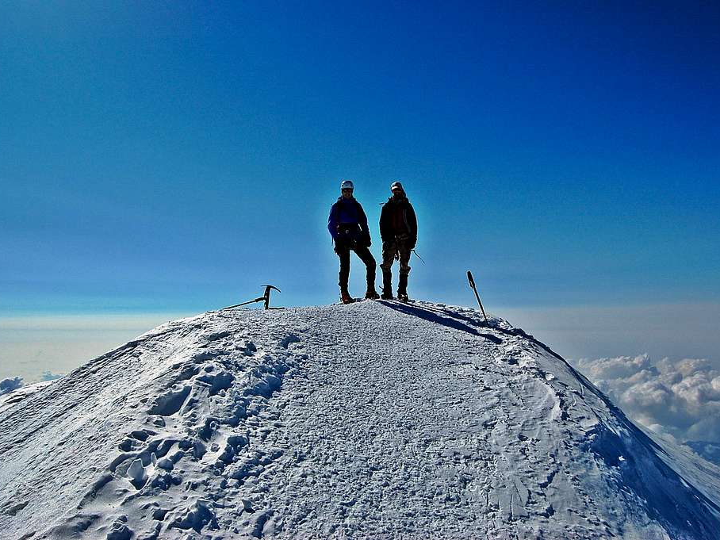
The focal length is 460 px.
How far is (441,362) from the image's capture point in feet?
25.6

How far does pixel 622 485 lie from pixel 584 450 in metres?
0.53

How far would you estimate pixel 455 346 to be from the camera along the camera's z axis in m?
8.52

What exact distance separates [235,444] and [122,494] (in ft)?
3.75

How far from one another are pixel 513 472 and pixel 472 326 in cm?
494

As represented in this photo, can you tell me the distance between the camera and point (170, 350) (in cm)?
746

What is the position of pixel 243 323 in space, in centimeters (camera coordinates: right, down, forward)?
(-209, 99, 827)

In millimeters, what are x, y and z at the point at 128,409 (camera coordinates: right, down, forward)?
(-2832, 1721, 5663)

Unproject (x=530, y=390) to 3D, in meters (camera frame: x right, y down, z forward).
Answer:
(2.64, 1.88, 7.04)

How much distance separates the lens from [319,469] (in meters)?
4.93

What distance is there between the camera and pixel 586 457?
566cm

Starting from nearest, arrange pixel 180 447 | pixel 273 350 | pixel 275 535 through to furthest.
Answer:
1. pixel 275 535
2. pixel 180 447
3. pixel 273 350

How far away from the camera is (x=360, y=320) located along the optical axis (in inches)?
376

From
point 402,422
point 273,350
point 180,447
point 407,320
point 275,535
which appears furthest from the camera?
point 407,320

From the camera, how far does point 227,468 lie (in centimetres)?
477

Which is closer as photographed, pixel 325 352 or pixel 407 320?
pixel 325 352

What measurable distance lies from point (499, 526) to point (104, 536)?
11.9 ft

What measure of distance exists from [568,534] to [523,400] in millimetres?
2301

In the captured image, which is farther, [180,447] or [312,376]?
[312,376]

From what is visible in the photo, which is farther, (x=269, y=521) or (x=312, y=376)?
(x=312, y=376)

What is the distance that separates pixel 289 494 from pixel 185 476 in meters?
1.05

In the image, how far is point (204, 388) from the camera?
598cm

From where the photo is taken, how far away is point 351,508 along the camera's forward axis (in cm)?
450
